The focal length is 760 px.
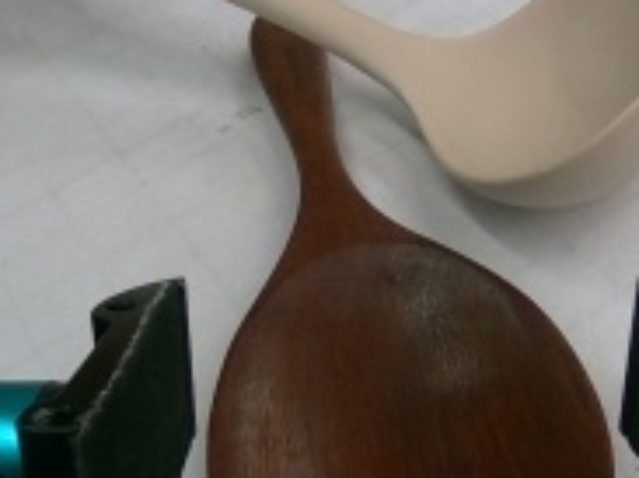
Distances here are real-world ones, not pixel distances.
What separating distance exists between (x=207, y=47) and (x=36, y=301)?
118 mm

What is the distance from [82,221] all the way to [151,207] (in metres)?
0.021

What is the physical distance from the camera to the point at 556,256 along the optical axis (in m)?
0.177

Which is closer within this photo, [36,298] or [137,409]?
[137,409]

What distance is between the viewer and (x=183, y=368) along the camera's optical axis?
0.099 metres

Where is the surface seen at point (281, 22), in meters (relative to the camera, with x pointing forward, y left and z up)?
(0.221, 0.011, 0.061)

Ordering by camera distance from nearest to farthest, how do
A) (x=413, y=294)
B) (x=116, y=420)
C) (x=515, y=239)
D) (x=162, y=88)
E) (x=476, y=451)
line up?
(x=116, y=420)
(x=476, y=451)
(x=413, y=294)
(x=515, y=239)
(x=162, y=88)

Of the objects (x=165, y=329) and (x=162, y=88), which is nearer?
(x=165, y=329)

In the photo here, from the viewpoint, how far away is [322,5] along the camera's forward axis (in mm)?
218

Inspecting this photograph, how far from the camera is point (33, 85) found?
0.280m

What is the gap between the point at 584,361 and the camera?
0.512 ft

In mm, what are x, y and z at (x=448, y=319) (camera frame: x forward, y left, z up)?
(152, -26, -16)

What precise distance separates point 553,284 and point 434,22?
0.398ft

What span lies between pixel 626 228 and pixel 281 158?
0.097 meters

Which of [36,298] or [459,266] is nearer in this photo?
[459,266]

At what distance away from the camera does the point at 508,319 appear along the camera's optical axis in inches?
5.86

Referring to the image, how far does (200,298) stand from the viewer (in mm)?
190

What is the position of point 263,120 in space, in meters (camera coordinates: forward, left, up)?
(0.239, 0.017, 0.036)

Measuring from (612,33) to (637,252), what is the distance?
0.060 m

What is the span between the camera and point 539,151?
0.627 ft

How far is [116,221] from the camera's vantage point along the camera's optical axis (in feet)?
0.715

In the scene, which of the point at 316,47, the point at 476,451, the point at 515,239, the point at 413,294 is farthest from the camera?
the point at 316,47

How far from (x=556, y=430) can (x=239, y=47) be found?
0.186 m
